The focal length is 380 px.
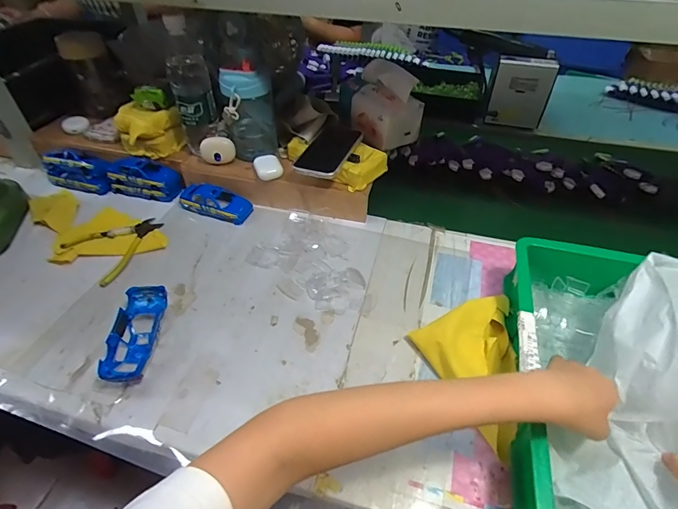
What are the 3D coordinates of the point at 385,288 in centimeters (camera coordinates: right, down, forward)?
(7.0, 5.0, 57.3)

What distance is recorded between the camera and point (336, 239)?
64.4 cm

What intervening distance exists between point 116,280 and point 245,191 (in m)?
0.267

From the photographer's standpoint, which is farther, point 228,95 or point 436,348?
point 228,95

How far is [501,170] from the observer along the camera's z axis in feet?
2.516

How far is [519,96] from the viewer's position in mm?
884

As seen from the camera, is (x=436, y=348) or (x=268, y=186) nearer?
(x=436, y=348)

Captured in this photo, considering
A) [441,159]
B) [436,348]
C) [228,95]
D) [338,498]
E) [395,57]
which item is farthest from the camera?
[395,57]

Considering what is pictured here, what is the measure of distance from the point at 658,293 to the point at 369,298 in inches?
12.98

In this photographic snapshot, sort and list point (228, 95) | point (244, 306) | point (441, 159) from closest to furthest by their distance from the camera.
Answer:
point (244, 306), point (228, 95), point (441, 159)

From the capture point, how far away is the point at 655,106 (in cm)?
102.2

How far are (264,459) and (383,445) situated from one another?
0.093 metres

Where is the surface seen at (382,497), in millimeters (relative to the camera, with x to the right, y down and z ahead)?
(44, 244, 387)

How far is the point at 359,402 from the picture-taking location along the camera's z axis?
0.306 m

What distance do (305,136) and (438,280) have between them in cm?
35.7

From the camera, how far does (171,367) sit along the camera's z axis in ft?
1.595

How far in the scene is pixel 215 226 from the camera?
2.213 ft

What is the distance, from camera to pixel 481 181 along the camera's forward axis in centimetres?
77.1

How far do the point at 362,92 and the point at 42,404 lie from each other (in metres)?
0.694

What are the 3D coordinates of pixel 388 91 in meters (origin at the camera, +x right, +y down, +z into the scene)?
(0.094, -0.309, 0.730)

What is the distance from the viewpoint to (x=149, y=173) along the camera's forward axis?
0.711m

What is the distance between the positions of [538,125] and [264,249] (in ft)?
2.382

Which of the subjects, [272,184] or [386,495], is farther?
[272,184]
